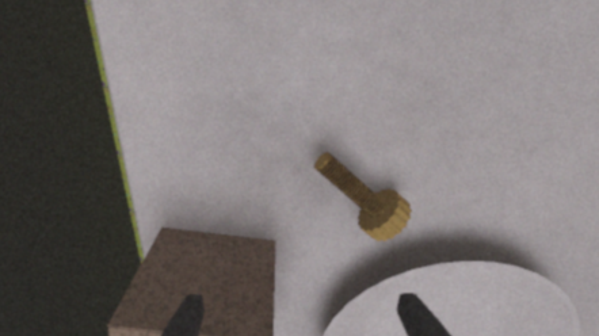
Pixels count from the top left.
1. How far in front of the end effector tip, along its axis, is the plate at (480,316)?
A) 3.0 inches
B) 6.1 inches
A
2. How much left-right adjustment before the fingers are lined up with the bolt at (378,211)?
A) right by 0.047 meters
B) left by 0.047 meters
A
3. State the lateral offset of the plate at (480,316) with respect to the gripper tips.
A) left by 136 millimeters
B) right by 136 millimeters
B
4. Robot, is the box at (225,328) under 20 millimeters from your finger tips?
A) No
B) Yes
A
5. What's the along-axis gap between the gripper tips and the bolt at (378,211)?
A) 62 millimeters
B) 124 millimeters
A
